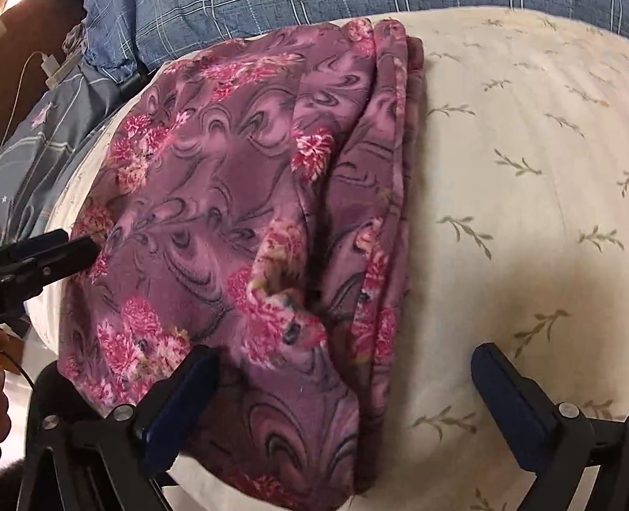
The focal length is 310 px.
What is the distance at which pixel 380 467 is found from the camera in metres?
0.090

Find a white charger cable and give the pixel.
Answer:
[51, 68]

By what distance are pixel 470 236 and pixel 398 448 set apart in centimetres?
8.6

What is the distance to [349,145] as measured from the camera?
10.9 cm

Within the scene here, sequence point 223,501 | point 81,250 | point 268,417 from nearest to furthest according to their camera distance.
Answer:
point 268,417 → point 223,501 → point 81,250

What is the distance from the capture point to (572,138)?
11.3 cm

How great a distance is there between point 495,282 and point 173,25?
0.615 metres

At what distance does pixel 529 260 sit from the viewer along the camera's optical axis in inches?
3.89

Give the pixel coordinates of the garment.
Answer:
(236, 216)

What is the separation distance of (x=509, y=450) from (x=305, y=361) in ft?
0.265

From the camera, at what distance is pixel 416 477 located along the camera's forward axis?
0.275 feet

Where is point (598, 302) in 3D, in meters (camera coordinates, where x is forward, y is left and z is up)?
(0.080, -0.110, -0.019)

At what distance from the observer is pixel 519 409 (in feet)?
0.200

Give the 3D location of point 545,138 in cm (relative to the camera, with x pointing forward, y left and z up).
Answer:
(11.8, -12.0, 6.3)

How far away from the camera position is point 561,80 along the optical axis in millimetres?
136

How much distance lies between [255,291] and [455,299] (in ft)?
0.233

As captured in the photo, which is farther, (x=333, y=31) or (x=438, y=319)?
(x=333, y=31)

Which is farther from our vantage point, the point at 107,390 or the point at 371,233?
the point at 107,390

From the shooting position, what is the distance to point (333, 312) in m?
0.092
